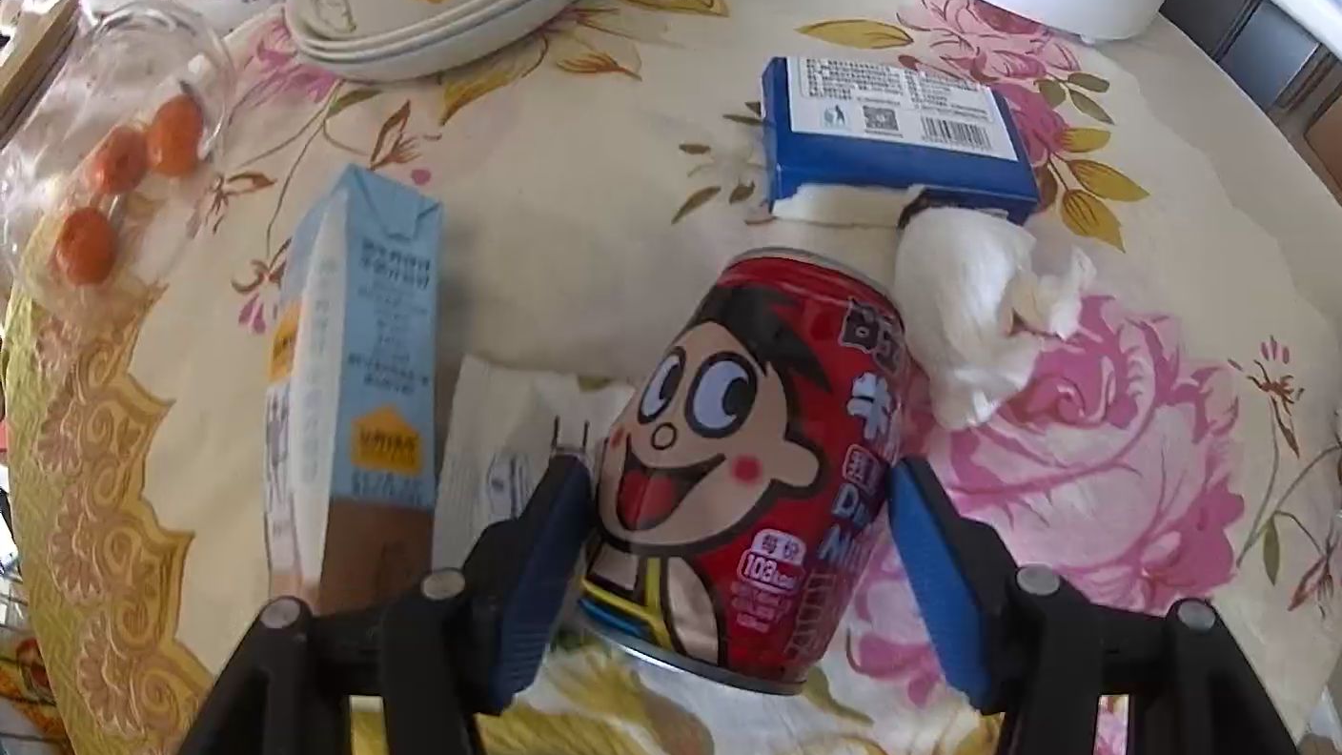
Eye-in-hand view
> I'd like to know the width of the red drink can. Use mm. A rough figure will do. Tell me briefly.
Roughly 55 millimeters.
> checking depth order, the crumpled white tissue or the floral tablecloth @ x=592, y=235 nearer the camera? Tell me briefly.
The closer one is the crumpled white tissue.
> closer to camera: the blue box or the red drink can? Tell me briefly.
The red drink can, I think.
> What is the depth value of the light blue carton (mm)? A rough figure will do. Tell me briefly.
About 119 millimeters from the camera.
